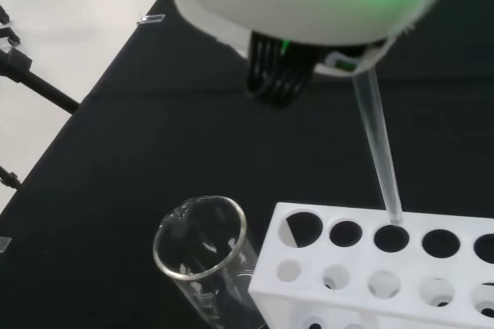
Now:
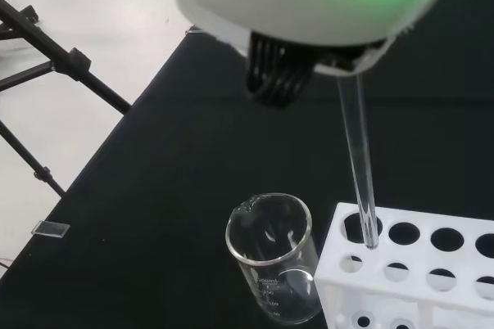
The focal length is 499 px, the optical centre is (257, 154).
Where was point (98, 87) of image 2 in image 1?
[42, 88]
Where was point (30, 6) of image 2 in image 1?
[0, 7]
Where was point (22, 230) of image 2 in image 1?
hidden
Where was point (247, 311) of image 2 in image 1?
[193, 324]
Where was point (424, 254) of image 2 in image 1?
[366, 256]
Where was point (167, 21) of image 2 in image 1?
[139, 13]
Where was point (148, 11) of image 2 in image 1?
[120, 3]
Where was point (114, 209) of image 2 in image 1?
[57, 218]
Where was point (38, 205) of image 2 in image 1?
hidden
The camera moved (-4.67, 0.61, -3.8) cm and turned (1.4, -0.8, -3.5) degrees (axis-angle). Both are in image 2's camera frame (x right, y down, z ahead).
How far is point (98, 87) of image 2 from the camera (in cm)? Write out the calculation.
Same point in image 1: (42, 88)
Lens distortion: small
With the camera's turn undone = (42, 88) rotated by (-1.4, 0.8, 3.5) degrees = (55, 88)
Disparity in x = 55 − 98 = -43 px
Pixels from centre = 55 − 257 = -202 px
Depth = (focal length × move right − pixels from centre × move ahead) / disparity = (499 × (-4.67) − (-202) × (-3.8)) / (-43) = (-2330.33 − 767.6) / (-43) = -3097.93 / (-43) = 72.0 cm
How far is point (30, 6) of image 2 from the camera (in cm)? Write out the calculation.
Same point in image 1: (0, 7)
Lens distortion: small
With the camera's turn undone = (0, 7) rotated by (-1.4, 0.8, 3.5) degrees = (19, 6)
Disparity in x = 19 − 30 = -11 px
Pixels from centre = 19 − 257 = -238 px
Depth = (focal length × move right − pixels from centre × move ahead) / disparity = (499 × (-4.67) − (-238) × (-3.8)) / (-11) = (-2330.33 − 904.4) / (-11) = -3234.73 / (-11) = 294.1 cm
